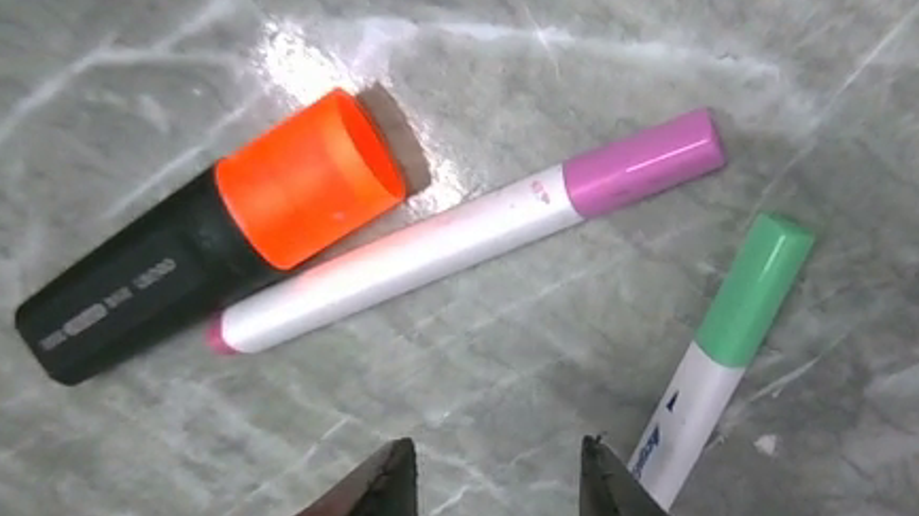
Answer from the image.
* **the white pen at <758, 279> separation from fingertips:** 6 cm.
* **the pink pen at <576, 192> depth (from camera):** 17 cm.
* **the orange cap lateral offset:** 4 cm left.
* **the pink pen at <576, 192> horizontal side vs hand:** Right.
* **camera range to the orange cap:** 17 cm.
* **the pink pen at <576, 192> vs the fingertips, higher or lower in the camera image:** Higher.
